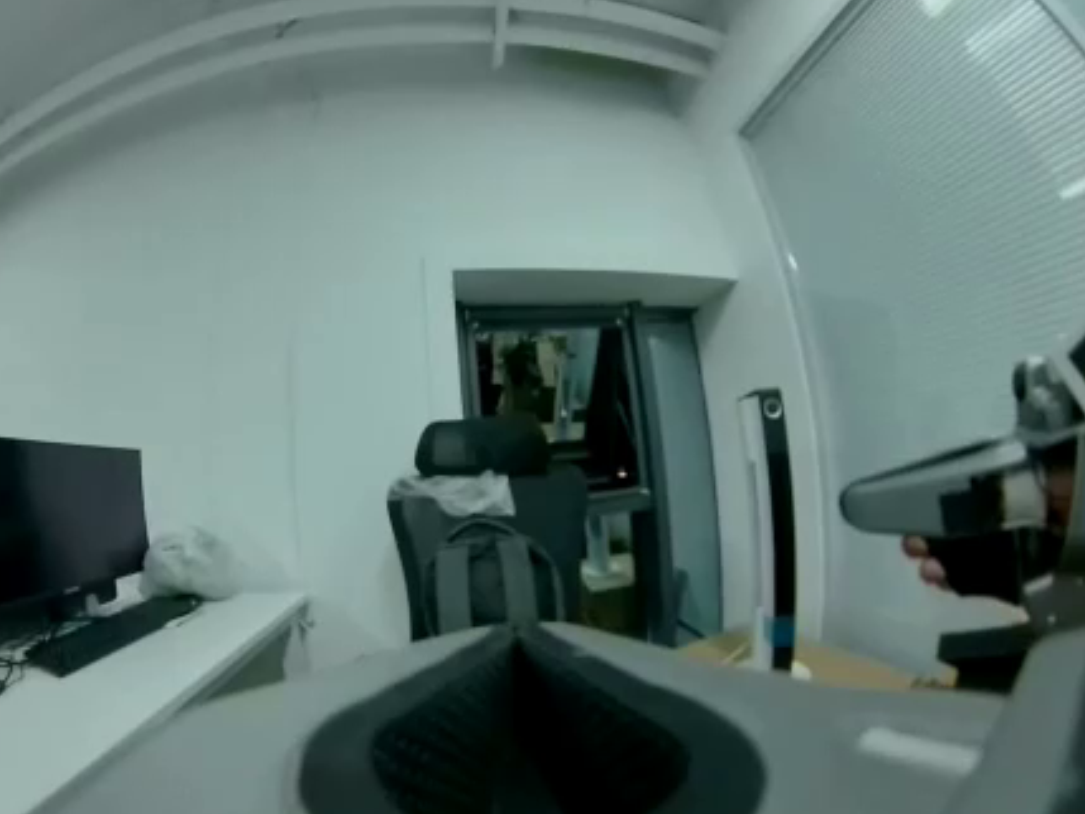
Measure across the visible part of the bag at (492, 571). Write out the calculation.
Actual size ≈ 27.2 cm
Edges: (422, 581), (552, 563)
Apparent size = √((552 - 422)² + (581 - 563)²) = 131 px
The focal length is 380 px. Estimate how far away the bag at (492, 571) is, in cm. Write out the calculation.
Depth = focal length · actual size / apparent size = 380 · 27.2 / 131 = 78.9 cm
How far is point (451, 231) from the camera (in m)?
1.258
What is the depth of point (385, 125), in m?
1.284
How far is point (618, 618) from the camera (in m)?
1.972
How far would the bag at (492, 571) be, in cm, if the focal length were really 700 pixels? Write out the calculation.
Depth = focal length · actual size / apparent size = 700 · 27.2 / 131 = 145.3 cm
